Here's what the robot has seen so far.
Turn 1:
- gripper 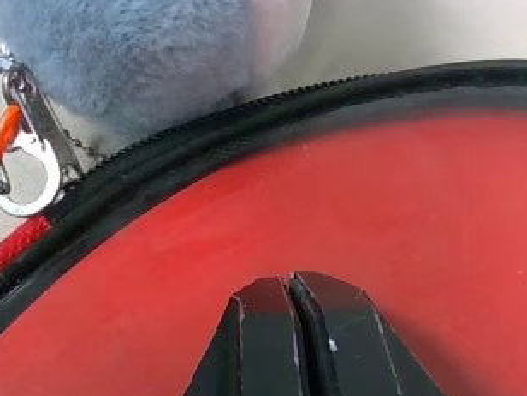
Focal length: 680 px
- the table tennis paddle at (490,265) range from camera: 10.8 cm
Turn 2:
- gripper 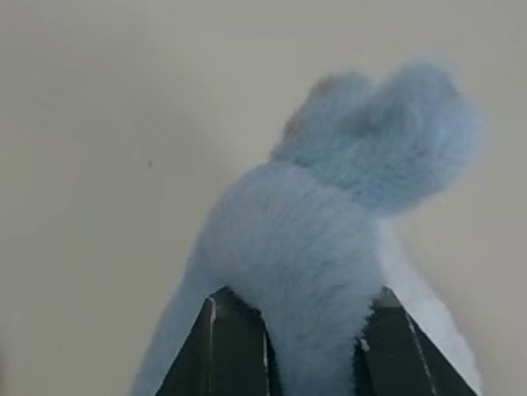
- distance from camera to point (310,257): 7.9 cm
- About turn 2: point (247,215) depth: 8.5 cm
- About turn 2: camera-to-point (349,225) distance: 8.2 cm
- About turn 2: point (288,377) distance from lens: 7.4 cm
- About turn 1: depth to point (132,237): 11.3 cm
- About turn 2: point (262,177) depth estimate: 8.9 cm
